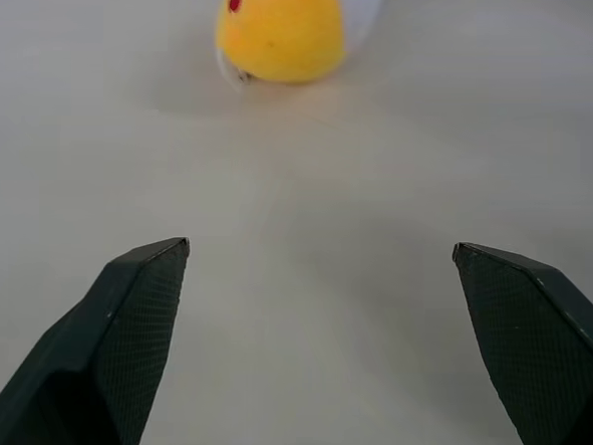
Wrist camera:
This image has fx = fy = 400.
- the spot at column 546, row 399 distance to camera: 6.7cm
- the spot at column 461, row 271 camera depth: 10.1cm
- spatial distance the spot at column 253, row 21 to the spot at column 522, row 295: 16.0cm
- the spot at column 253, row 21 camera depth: 17.8cm
